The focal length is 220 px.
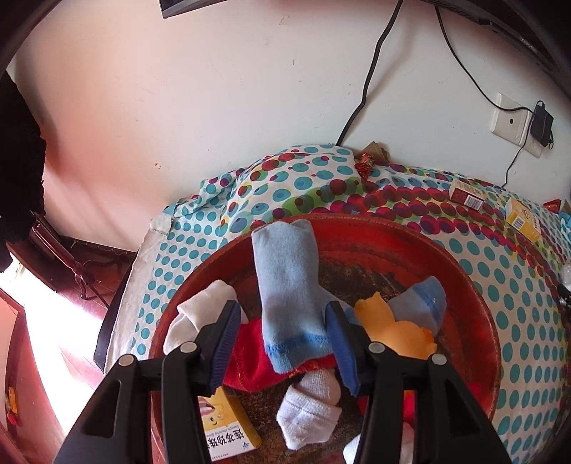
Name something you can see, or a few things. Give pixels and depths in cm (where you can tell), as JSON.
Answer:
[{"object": "red cloth", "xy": [250, 361], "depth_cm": 14.0}, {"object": "blue-toed sock", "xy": [425, 303], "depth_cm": 14.3}, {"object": "white sock", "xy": [200, 314], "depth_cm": 16.2}, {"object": "white wall", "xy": [214, 89], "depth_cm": 30.5}, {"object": "light blue sock", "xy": [286, 289]}, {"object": "yellow printed carton", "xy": [228, 428], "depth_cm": 12.0}]

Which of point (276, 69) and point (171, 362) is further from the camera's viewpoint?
point (276, 69)

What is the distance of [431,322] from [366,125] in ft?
1.038

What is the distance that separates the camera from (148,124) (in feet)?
1.235

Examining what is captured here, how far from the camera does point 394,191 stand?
29.4cm

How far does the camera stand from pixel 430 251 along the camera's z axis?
0.622 feet

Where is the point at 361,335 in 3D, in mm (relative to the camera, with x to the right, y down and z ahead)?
(34, 38, 84)

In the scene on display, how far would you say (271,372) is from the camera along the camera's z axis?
5.24 inches

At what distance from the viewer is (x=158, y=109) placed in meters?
0.344

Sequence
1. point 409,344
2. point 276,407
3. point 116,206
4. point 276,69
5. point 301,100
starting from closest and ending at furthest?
point 409,344, point 276,407, point 276,69, point 301,100, point 116,206

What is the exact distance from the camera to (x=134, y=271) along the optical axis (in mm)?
450

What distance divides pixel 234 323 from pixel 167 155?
498 mm

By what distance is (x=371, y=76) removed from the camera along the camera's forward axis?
22.7cm

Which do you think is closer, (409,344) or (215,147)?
(409,344)

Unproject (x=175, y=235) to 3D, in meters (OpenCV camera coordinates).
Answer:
(-0.269, -0.029, 0.504)

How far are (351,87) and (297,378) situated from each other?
1.254 feet

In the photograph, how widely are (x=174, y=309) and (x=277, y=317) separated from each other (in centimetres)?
11.3

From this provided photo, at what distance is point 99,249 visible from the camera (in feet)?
3.569
